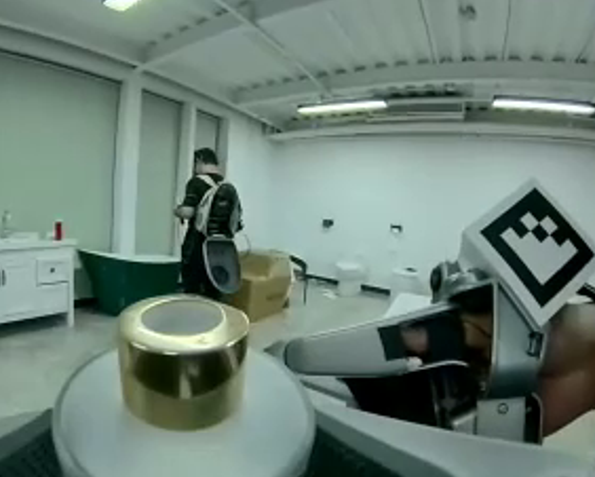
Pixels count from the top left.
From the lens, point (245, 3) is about 2.4 meters away.
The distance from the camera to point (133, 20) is 2.4 meters.
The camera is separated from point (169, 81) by 3.6 meters.
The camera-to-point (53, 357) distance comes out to 1.7 meters.
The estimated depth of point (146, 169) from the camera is 3.5 meters.
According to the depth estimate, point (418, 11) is 2.5 meters from the camera.
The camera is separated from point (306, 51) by 3.3 meters.
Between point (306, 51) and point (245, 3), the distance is 1.1 meters.
